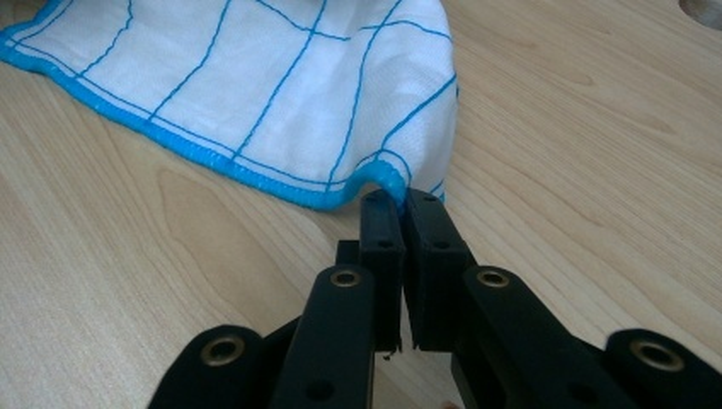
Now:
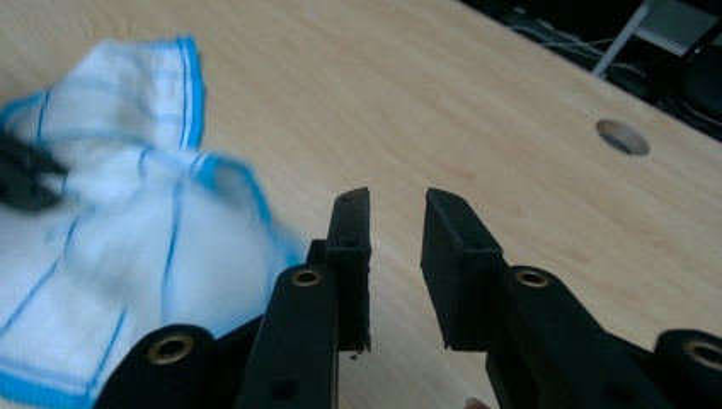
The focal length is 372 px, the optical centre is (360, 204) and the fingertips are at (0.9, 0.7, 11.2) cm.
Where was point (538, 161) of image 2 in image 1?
[611, 34]
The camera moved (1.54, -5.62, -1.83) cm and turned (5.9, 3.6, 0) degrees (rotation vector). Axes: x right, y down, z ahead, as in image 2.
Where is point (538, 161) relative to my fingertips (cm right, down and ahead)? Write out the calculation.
Match in image 1: (611, 34)
Lens distortion: small
With the camera's turn undone = (611, 34) rotated by (-5.9, -3.6, 0) degrees = (569, 84)
Shift in y = 84 − 161 = -77 px
Pixels from centre = 84 − 204 = -120 px
Depth = (focal length × move down − pixels from centre × move ahead) ÷ shift = (372 × (-5.62) − (-120) × (-1.83)) ÷ (-77) = (-2090.64 − 219.6) ÷ (-77) = -2310.24 ÷ (-77) = 30.0 cm
Right of the camera = (x − centre x) × depth ÷ focal length = (538 − 360) × 30.0 ÷ 372 = 14.4 cm
Down from the camera = (y − centre y) × depth ÷ focal length = (161 − 204) × 30.0 ÷ 372 = -3.5 cm
From the fingertips = (right, down, depth) − fingertips = (14.4, -3.5, 30.0) − (0.9, 0.7, 11.2) = (13.5, -4.2, 18.8) cm
Between the fingers? no
